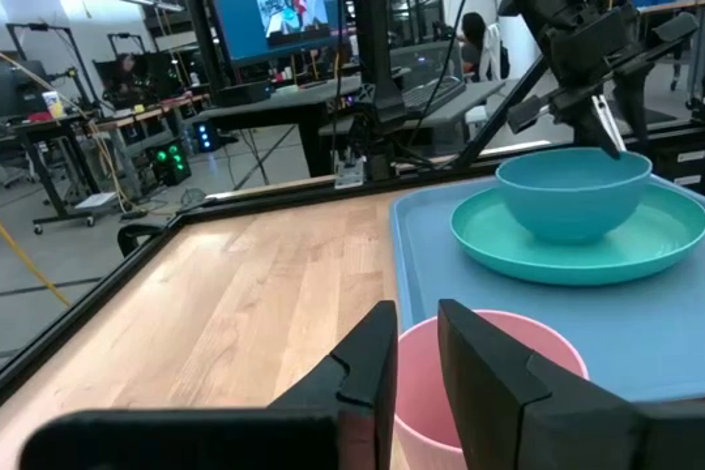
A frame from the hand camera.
The gripper stays where it is. In which sideways direction in the picture should the tray at pixel [675, 333] be moved to line up with it?

Left

Assuming the gripper stays put, which way should the round turquoise plate at pixel [663, 230] be moved to align with it? Answer left or right.

Left

The tray at pixel [675, 333] won't move. To reach it, does the round turquoise plate at pixel [663, 230] go up or down in the image?

Down

